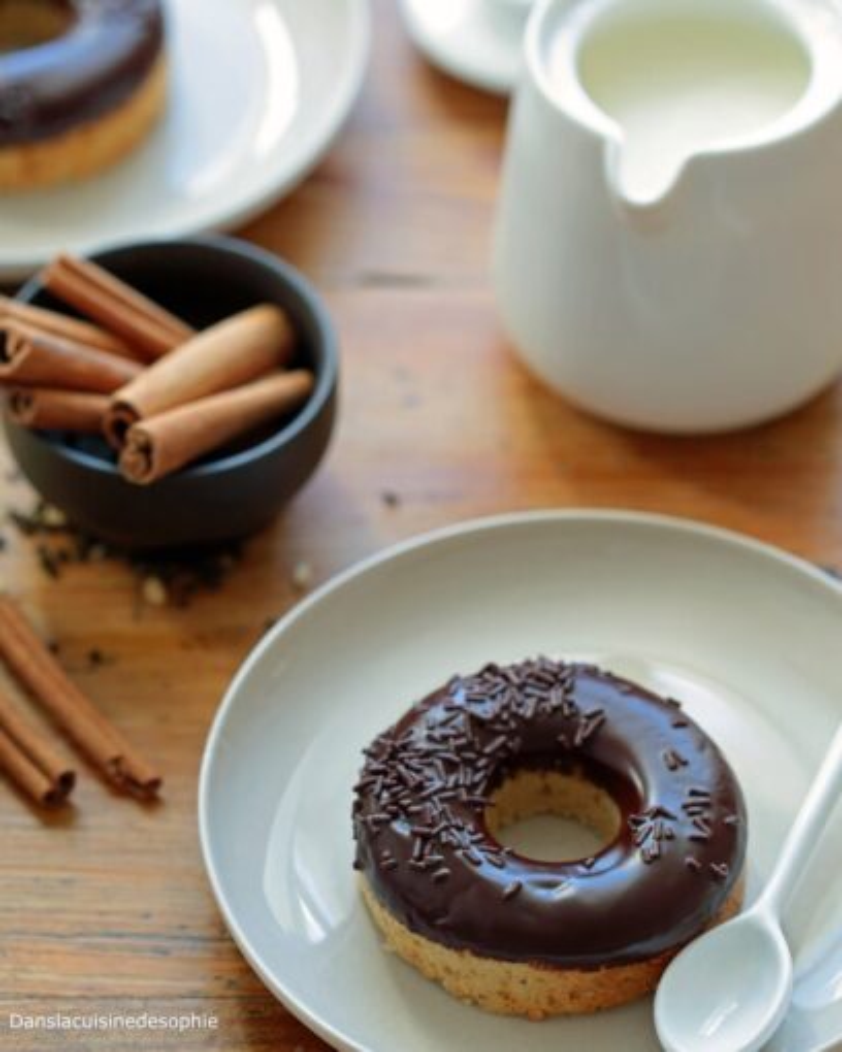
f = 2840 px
> What's the spatial distance between the cinnamon stick at pixel column 209, row 425 and the chocolate glazed donut at pixel column 560, row 762?
[1] 20.2 centimeters
[2] 11.4 centimeters
2
> Relative to the camera, is the spot at pixel column 118, row 122 nearer than the cinnamon stick at pixel column 209, row 425?
[1] No
[2] Yes
1
> Work out how far the spot at pixel column 401, row 568 is from the camera's viewpoint.
[1] 63.4 centimeters
[2] 32.6 centimeters
1
> Check which of the chocolate glazed donut at pixel column 560, row 762 and the spot at pixel column 473, row 454 is farther from the camera.
[1] the spot at pixel column 473, row 454
[2] the chocolate glazed donut at pixel column 560, row 762
1
> Tell me if the spot at pixel column 159, row 640 is nearer to the camera than 130 centimeters.
[1] No
[2] Yes
2
